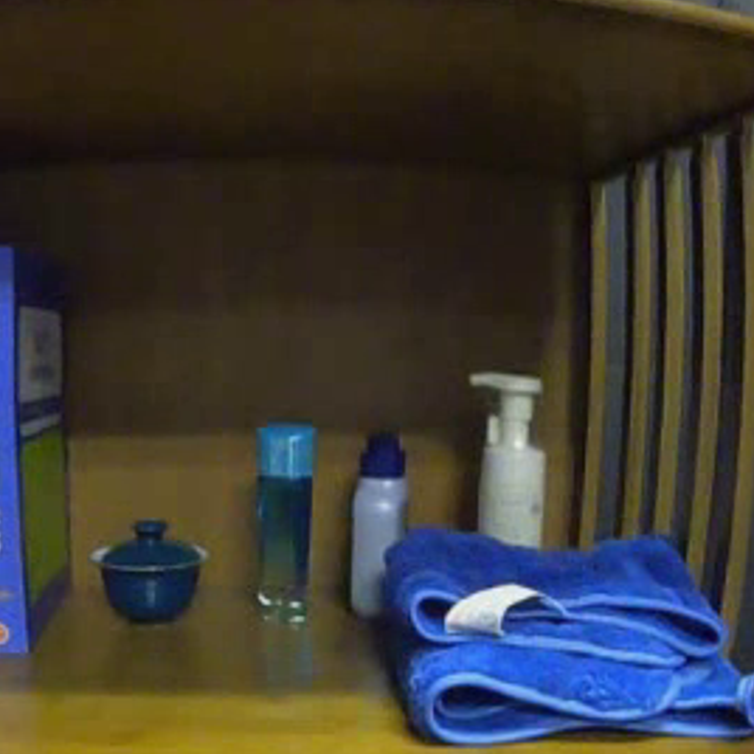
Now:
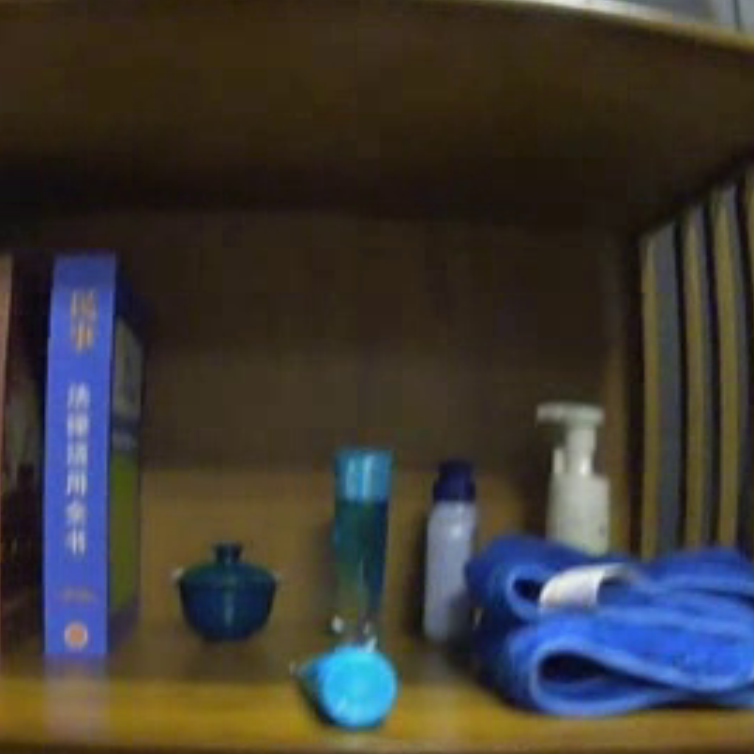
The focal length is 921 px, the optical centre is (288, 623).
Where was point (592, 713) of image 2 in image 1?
[494, 742]
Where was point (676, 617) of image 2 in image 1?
[585, 643]
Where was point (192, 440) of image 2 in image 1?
[118, 404]
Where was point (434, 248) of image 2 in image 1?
[371, 197]
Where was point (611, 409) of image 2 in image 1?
[553, 367]
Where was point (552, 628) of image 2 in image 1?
[455, 657]
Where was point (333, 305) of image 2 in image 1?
[262, 260]
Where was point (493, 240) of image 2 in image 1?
[435, 187]
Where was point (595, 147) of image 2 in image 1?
[540, 106]
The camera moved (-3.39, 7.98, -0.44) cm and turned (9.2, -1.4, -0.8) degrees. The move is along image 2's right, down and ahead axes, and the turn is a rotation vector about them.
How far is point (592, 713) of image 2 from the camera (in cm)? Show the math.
Match in image 1: (494, 742)
Lens distortion: too large to triangulate
Estimated depth ≈ 38.4 cm
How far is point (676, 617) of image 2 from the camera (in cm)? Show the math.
Match in image 1: (585, 643)
Lens distortion: too large to triangulate
Estimated depth ≈ 39.4 cm
